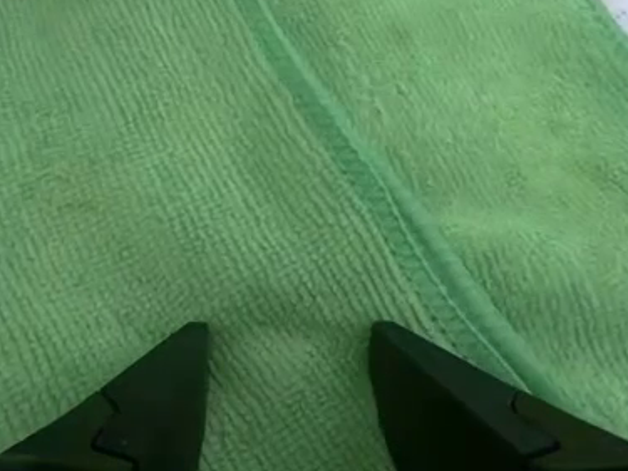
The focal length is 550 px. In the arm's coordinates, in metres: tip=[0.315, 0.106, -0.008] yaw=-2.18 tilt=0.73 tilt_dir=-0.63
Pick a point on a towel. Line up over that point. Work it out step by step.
Towel: pixel (134, 163)
Spot straight below the gripper: (300, 344)
Gap right in the image ≈ -0.037 m
Gap up in the image ≈ 0.041 m
Image right, in the arm's axes = (cos(yaw), sin(yaw)) = (cos(-2.18), sin(-2.18)) = (-0.572, -0.820)
Image up, in the arm's axes = (-sin(yaw), cos(yaw)) = (0.820, -0.572)
Move = gap right · image right + gap up · image up = -0.037 · (-0.572, -0.820) + 0.041 · (0.820, -0.572) = (0.055, 0.007) m
Target = tip + move = (0.315, 0.106) + (0.055, 0.007) = (0.370, 0.113) m
Length of the move = √(0.055² + 0.007²) = 0.055 m
Already lined up (within 0.02 m)? 0.055 ≥ 0.02, so no
